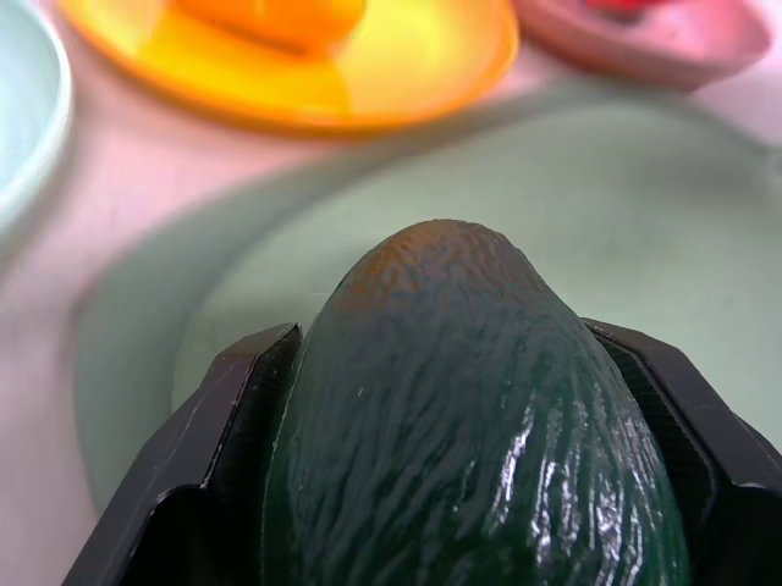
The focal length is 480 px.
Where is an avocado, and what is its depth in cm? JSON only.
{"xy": [466, 442], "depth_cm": 5.5}
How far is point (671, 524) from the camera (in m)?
0.057
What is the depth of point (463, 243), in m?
0.091
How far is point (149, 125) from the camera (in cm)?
16.1
